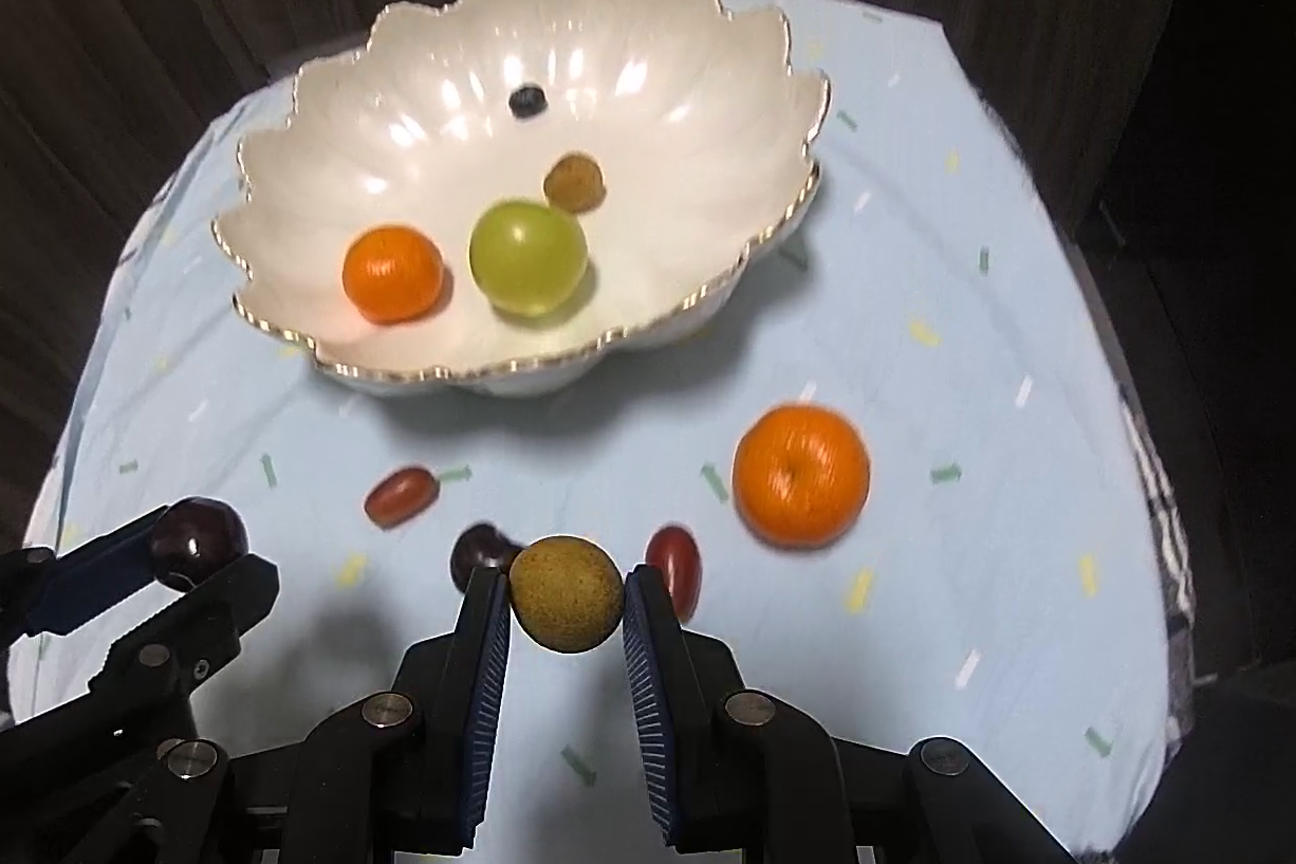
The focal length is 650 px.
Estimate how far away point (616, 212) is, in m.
0.303
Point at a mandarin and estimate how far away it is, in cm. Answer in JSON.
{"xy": [798, 472], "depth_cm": 19.8}
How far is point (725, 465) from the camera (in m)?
0.239
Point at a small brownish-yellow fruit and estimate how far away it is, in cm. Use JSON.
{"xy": [569, 591], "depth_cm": 11.3}
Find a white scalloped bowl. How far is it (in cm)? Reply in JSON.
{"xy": [681, 94], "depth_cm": 31.9}
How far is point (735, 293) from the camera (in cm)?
27.3
